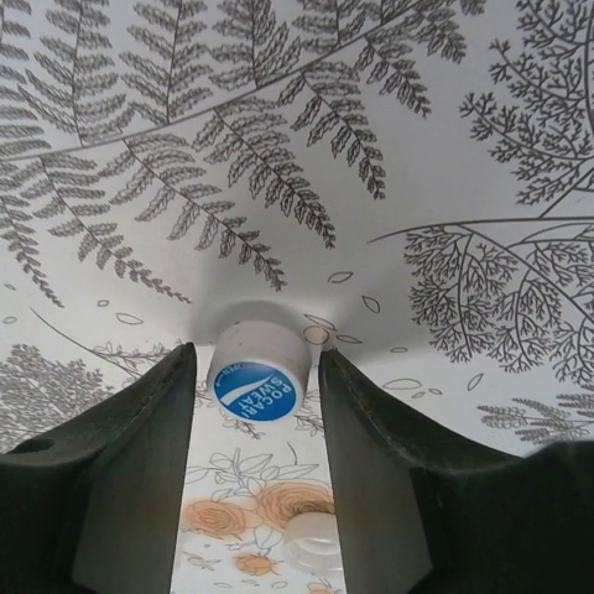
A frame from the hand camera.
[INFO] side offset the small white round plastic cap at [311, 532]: 2.2 centimetres right
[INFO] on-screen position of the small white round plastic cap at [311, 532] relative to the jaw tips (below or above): below
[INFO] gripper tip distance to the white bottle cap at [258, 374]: 1.4 centimetres
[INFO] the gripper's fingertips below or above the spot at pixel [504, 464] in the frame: above
